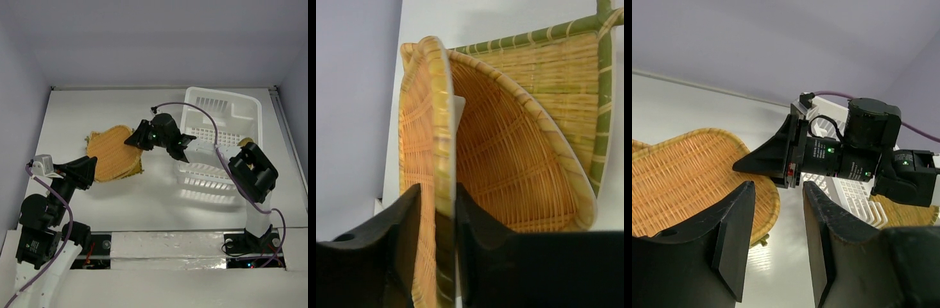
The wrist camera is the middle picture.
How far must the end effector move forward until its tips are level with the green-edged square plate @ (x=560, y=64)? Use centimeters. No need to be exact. 8 cm.
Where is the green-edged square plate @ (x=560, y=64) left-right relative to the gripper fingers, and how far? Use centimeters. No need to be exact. Right by 8 cm.
